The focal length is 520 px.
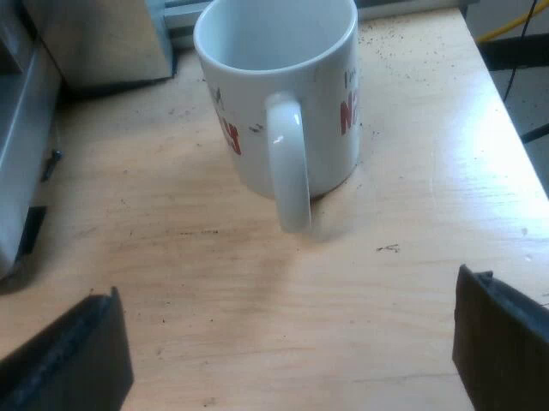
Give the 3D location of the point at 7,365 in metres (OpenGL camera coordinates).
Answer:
(-0.038, -0.021, -0.072)

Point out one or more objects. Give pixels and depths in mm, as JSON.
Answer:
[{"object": "white mug", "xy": [274, 93], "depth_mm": 242}]

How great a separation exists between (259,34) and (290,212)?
4.50 inches

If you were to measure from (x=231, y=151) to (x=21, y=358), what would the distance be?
9.24 inches

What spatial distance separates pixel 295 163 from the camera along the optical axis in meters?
0.231

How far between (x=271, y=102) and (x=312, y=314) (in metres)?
0.106

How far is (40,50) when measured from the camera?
0.357 meters

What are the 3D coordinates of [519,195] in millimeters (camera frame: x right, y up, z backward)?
(129, 10, -287)

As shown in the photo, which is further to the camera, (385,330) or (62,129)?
(62,129)

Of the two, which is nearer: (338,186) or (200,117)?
(338,186)

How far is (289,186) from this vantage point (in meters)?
0.235

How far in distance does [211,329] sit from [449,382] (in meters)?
0.115

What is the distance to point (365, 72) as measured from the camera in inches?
14.47

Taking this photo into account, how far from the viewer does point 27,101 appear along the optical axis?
13.01 inches

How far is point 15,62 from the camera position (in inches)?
13.04

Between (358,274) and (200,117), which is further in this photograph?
(200,117)

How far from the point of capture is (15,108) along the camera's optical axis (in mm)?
318

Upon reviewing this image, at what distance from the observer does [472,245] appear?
0.272 meters
